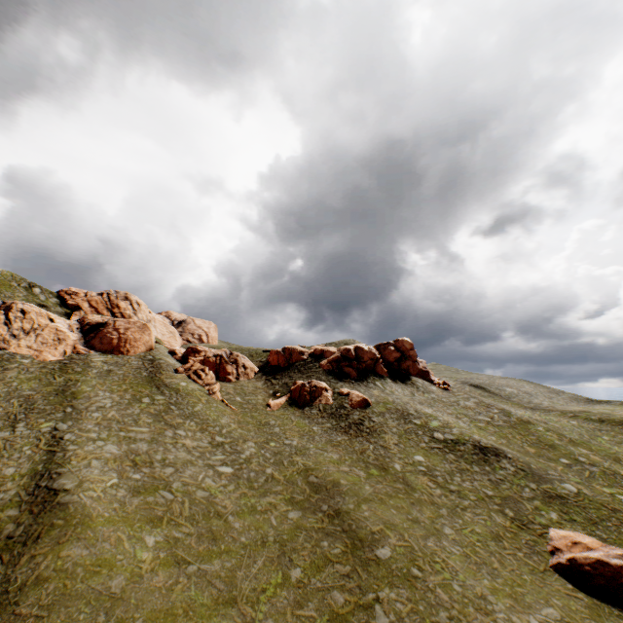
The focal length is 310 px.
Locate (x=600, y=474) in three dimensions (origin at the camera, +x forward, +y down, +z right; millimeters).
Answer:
(34375, 17993, 31851)

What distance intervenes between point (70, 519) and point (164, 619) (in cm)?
867

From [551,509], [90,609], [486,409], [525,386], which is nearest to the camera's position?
[90,609]

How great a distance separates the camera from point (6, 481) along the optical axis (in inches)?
874

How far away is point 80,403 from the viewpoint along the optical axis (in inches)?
1276

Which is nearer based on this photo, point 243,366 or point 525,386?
point 243,366

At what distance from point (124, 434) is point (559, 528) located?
3952 centimetres

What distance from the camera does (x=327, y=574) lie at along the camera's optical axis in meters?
19.9

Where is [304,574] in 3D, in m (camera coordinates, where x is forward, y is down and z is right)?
(19.81, 16.75, -0.46)

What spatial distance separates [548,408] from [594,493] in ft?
120

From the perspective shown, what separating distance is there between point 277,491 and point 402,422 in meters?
19.8

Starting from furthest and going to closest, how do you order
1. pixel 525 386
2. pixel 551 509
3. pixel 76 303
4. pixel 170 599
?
1. pixel 525 386
2. pixel 76 303
3. pixel 551 509
4. pixel 170 599

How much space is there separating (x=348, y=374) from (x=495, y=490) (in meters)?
25.1

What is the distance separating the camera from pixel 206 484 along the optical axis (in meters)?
26.5

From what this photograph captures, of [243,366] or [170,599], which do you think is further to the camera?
[243,366]

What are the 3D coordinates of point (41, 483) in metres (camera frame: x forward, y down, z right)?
(22.14, 12.21, -19.20)

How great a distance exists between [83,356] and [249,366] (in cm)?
2439

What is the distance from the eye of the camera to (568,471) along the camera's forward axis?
114 feet

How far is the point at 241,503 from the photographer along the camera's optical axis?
997 inches

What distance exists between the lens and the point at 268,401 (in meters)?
46.4

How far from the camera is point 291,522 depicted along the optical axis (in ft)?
78.8

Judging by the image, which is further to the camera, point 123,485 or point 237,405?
point 237,405

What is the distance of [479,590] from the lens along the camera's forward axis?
1970cm
